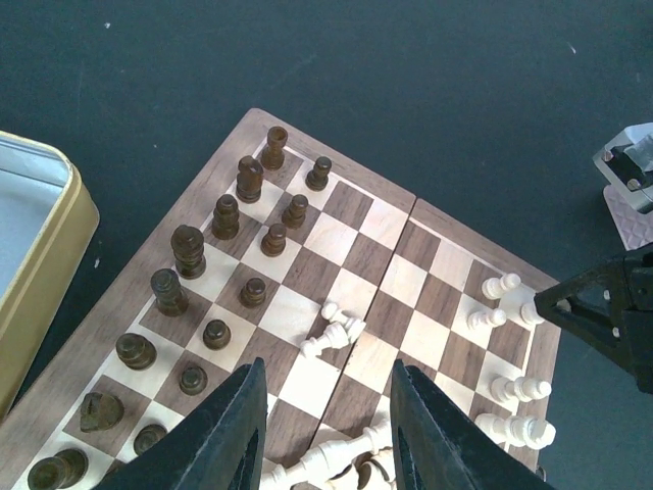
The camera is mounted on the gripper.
Input: At what distance from the camera does the spot at pixel [133, 346] appear? No need to be exact.
Output: 18 centimetres
Input: What's the distance from my viewpoint to the spot at pixel [267, 114]? No need to be exact.
Output: 30 centimetres
Input: Guess how far the spot at pixel [551, 232] is from the lens. No need to be exact.
Output: 37 centimetres
Input: At what distance from the camera does the spot at pixel [48, 137] appear? No need to be exact.
Output: 27 centimetres
Input: closer one? the spot at pixel [253, 320] / the spot at pixel [552, 457]
Output: the spot at pixel [253, 320]
Input: What's the camera depth reading for the spot at pixel [603, 192]? No need to be exact.
Output: 41 centimetres
